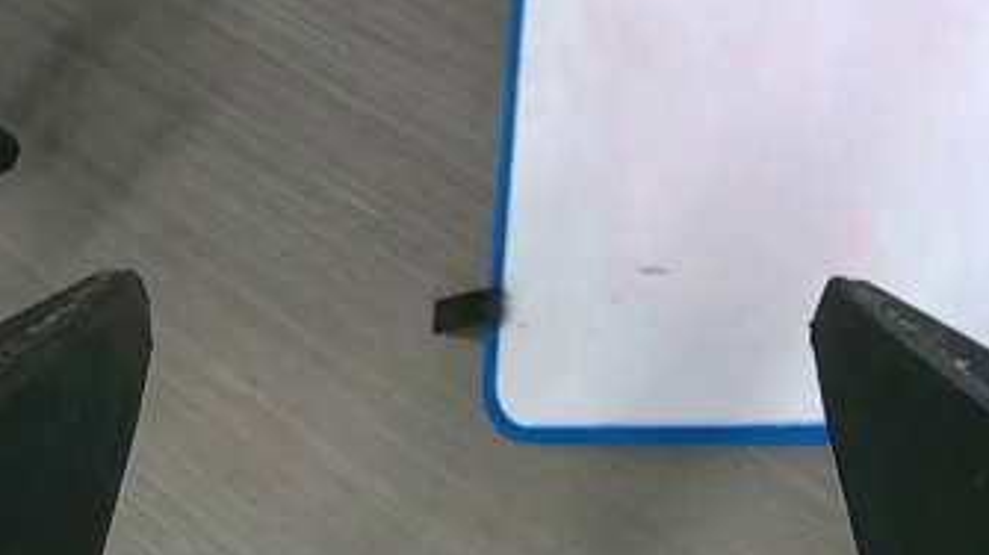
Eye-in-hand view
The sideways correction needed to align the end effector with the whiteboard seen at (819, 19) is 100mm to the right.
The axial distance from the jaws to the whiteboard is 178mm.
